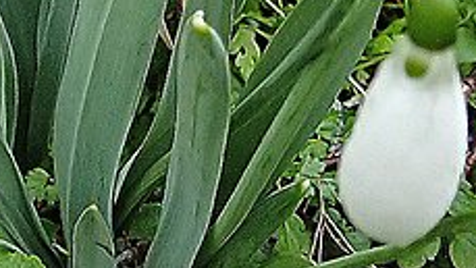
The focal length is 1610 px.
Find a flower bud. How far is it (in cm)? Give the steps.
Pixel: (406, 148)
Edge pixels: (383, 242), (429, 52)
Apparent size = sqrt((429 - 383)^2 + (242 - 52)^2) = 195 px
Real size: about 2.1 cm
Depth = focal length * real size / apparent size = 1610 * 2.1 / 195 = 17.3 cm
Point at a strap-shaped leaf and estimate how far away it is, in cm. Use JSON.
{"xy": [109, 50], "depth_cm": 21.6}
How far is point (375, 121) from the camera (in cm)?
17.0
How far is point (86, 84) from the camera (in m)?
0.220
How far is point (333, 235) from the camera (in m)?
0.252
